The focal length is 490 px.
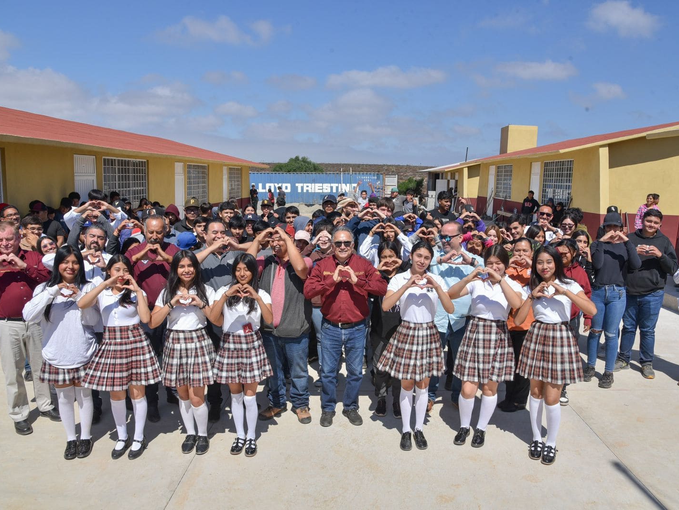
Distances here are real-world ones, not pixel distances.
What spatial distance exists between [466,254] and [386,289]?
0.76 metres

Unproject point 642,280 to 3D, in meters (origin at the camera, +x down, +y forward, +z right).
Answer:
(0.25, 4.79, 3.01)

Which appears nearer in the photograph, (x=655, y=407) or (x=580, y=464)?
(x=580, y=464)

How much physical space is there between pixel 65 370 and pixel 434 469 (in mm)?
2668

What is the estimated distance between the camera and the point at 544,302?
349 centimetres

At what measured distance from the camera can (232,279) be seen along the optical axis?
3789 mm

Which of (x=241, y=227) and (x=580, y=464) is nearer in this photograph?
(x=580, y=464)

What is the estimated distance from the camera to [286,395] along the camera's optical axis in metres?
4.57

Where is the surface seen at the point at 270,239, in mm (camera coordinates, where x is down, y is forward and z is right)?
(-119, 3849, -542)

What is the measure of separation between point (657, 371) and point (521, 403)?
6.51 feet

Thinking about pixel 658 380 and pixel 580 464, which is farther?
pixel 658 380

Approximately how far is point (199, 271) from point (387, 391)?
6.74ft

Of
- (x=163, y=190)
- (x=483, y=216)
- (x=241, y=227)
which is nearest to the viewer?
(x=241, y=227)

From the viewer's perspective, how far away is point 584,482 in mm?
3219

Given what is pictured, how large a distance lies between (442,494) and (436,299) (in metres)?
1.33

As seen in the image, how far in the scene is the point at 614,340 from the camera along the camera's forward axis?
15.4 ft

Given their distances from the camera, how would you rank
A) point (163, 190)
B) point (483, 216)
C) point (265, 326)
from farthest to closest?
point (163, 190)
point (483, 216)
point (265, 326)

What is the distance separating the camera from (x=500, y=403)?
4.34 m

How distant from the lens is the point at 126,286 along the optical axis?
3335 millimetres

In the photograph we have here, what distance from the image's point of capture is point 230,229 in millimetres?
5037

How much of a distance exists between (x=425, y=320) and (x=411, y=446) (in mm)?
950

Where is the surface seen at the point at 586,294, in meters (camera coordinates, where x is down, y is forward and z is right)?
(0.32, 3.86, 1.97)

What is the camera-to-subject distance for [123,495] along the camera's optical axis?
3090 millimetres
